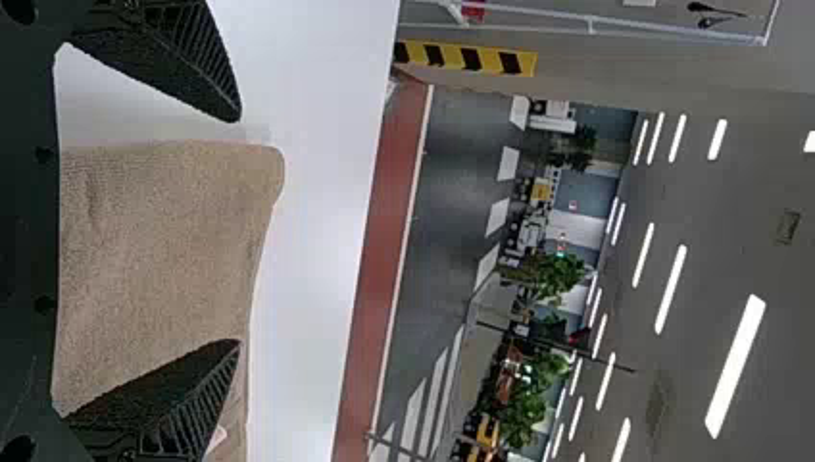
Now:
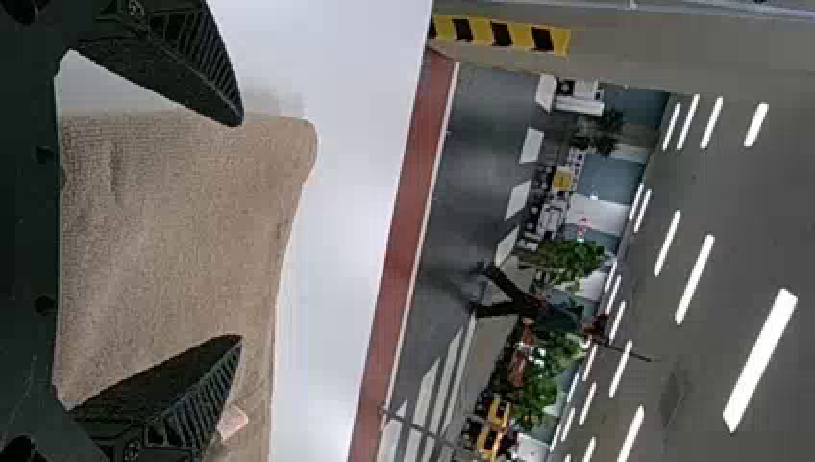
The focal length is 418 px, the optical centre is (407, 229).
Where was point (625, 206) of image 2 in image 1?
[602, 220]
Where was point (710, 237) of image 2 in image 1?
[683, 248]
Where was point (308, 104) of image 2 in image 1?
[276, 133]
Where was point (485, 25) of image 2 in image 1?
[455, 51]
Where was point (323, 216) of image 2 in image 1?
[295, 238]
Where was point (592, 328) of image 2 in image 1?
[576, 341]
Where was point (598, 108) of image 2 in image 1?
[571, 126]
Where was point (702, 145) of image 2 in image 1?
[670, 159]
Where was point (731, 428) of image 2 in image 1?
[713, 434]
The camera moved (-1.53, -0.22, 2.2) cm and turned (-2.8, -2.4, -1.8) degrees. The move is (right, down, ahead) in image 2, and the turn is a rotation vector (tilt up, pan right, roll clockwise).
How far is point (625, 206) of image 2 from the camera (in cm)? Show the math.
Match in image 1: (602, 220)
Lens distortion: small
Corrected for the turn = (602, 220) rotated by (2.8, 2.4, 1.8) degrees = (625, 206)
Disparity in x = 625 - 625 = 0 px, too small to triangulate
Depth by eye ~ 1263.6 cm
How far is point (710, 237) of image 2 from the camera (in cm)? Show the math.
Match in image 1: (683, 248)
Lens distortion: small
Corrected for the turn = (683, 248) rotated by (2.8, 2.4, 1.8) degrees = (708, 237)
Disparity in x = 708 - 710 = -2 px, too small to triangulate
Depth by eye ~ 536.7 cm
